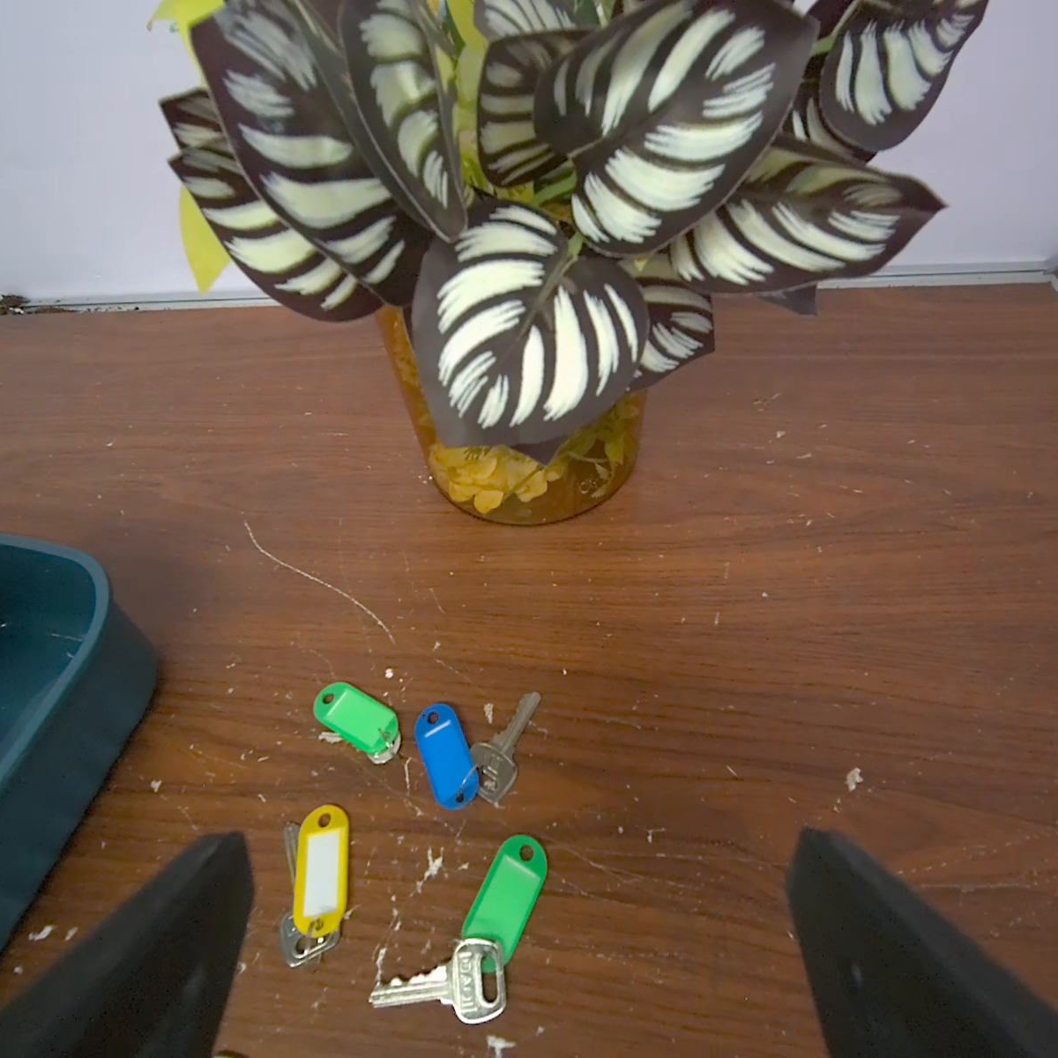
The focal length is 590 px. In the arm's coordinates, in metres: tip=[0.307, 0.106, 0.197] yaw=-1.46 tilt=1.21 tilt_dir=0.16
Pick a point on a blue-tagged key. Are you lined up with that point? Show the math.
Blue-tagged key: pixel (448, 762)
Spot straight below the gripper: (561, 1014)
Error right in the image ≈ -0.047 m
Error up in the image ≈ 0.089 m
Image right, in the arm's axes = (cos(yaw), sin(yaw)) = (cos(-1.46), sin(-1.46)) = (0.111, -0.994)
Image up, in the arm's axes = (-sin(yaw), cos(yaw)) = (0.994, 0.111)
Move = error right × image right + error up × image up = -0.047 × (0.111, -0.994) + 0.089 × (0.994, 0.111) = (0.083, 0.057) m
New position = tip + move = (0.307, 0.106) + (0.083, 0.057) = (0.390, 0.163) m
Distance to move = √(0.083² + 0.057²) = 0.101 m
Lined up (within 0.02 m)? 0.101 ≥ 0.02, so no
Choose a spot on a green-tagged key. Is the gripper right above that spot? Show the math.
Green-tagged key: pixel (348, 711)
Spot straight below the gripper: (561, 1014)
Error right in the image ≈ -0.101 m
Error up in the image ≈ 0.116 m
Image right, in the arm's axes = (cos(yaw), sin(yaw)) = (cos(-1.46), sin(-1.46)) = (0.111, -0.994)
Image up, in the arm's axes = (-sin(yaw), cos(yaw)) = (0.994, 0.111)
Move = error right × image right + error up × image up = -0.101 × (0.111, -0.994) + 0.116 × (0.994, 0.111) = (0.104, 0.113) m
New position = tip + move = (0.307, 0.106) + (0.104, 0.113) = (0.411, 0.219) m
Distance to move = √(0.104² + 0.113²) = 0.154 m
Lined up (within 0.02 m)? 0.154 ≥ 0.02, so no
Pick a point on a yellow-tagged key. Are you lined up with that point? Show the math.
Yellow-tagged key: pixel (324, 835)
Spot straight below the gripper: (561, 1014)
Error right in the image ≈ -0.104 m
Error up in the image ≈ 0.061 m
Image right, in the arm's axes = (cos(yaw), sin(yaw)) = (cos(-1.46), sin(-1.46)) = (0.111, -0.994)
Image up, in the arm's axes = (-sin(yaw), cos(yaw)) = (0.994, 0.111)
Move = error right × image right + error up × image up = -0.104 × (0.111, -0.994) + 0.061 × (0.994, 0.111) = (0.049, 0.110) m
New position = tip + move = (0.307, 0.106) + (0.049, 0.110) = (0.356, 0.216) m
Distance to move = √(0.049² + 0.110²) = 0.120 m
Lined up (within 0.02 m)? 0.120 ≥ 0.02, so no
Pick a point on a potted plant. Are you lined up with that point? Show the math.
Potted plant: pixel (512, 178)
Spot straight below the gripper: (561, 1014)
Error right in the image ≈ 0.008 m, after correcting for the viewing angle (in raw pixels, the point is left of the landing spot)
Error up in the image ≈ 0.141 m
Image right, in the arm's axes = (cos(yaw), sin(yaw)) = (cos(-1.46), sin(-1.46)) = (0.111, -0.994)
Image up, in the arm's axes = (-sin(yaw), cos(yaw)) = (0.994, 0.111)
Move = error right × image right + error up × image up = 0.008 × (0.111, -0.994) + 0.141 × (0.994, 0.111) = (0.141, 0.008) m
New position = tip + move = (0.307, 0.106) + (0.141, 0.008) = (0.448, 0.114) m
Distance to move = √(0.141² + 0.008²) = 0.141 m
Lined up (within 0.02 m)? 0.141 ≥ 0.02, so no
